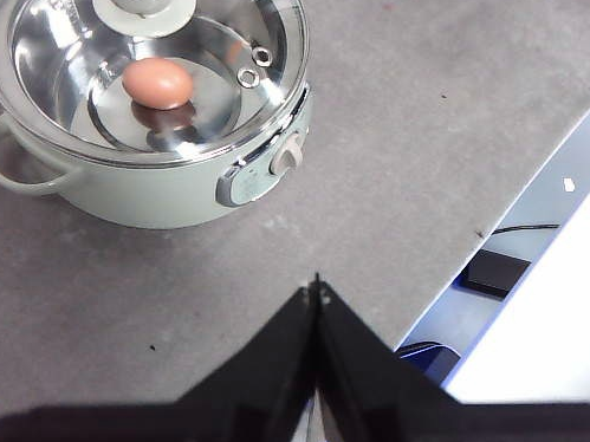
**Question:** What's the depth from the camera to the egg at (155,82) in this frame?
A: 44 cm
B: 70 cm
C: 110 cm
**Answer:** A

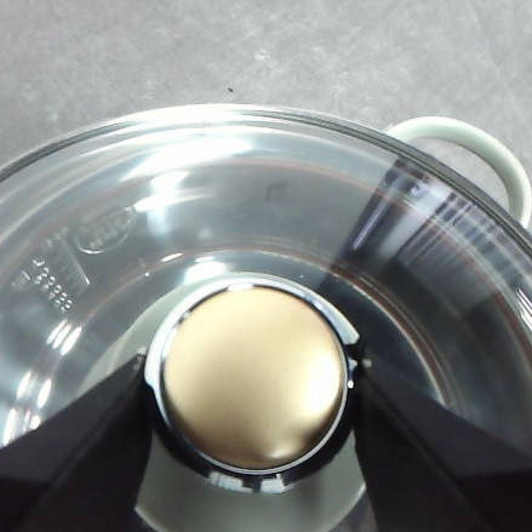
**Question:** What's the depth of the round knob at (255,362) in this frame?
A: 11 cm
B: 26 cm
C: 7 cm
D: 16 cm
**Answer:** A

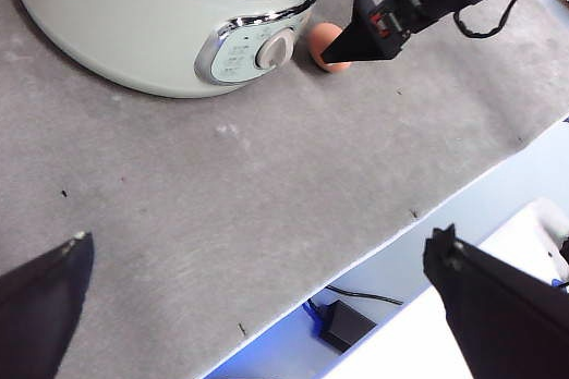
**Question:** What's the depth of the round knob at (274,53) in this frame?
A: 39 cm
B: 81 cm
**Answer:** A

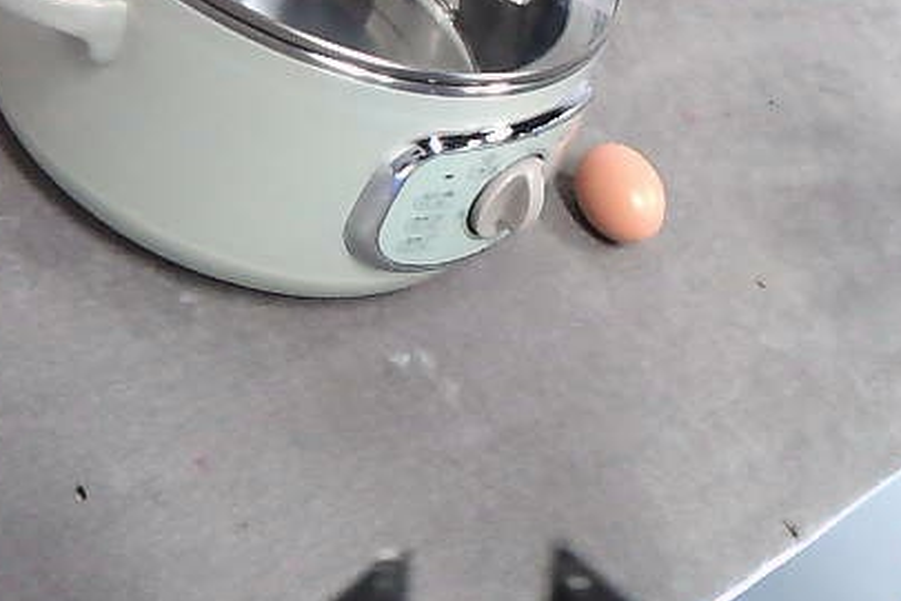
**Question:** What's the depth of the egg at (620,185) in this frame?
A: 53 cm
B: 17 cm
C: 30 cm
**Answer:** A

